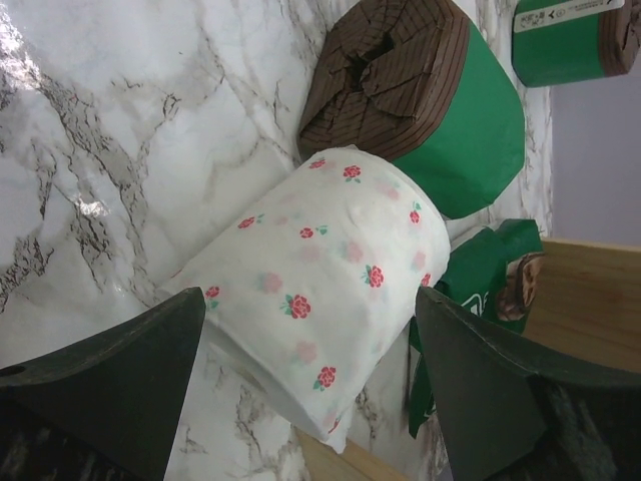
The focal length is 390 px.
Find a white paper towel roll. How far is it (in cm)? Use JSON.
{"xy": [310, 281], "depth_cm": 15.9}
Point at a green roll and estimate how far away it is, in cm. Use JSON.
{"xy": [575, 40], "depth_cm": 42.3}
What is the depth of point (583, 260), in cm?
47.2
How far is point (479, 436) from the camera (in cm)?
8.8
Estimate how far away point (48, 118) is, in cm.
17.1
